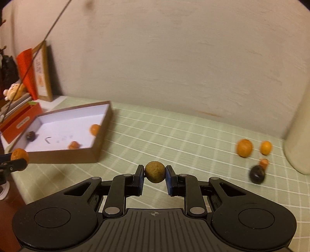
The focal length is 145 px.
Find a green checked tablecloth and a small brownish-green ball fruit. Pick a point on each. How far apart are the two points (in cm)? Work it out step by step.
Green checked tablecloth: at (174, 135), depth ≈ 34.0 cm
Small brownish-green ball fruit: at (155, 172), depth ≈ 12.1 cm
Gap in the image plane ≈ 5.4 cm
Depth gap = 34.0 - 12.1 = 21.9 cm
Distance = √(gap in the image plane² + depth gap²) = √(5.4² + 21.9²) = 22.6 cm
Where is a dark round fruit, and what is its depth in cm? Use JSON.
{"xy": [257, 173], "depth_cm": 21.1}
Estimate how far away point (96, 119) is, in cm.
41.9
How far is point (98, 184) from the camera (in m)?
0.081
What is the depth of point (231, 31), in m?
0.234
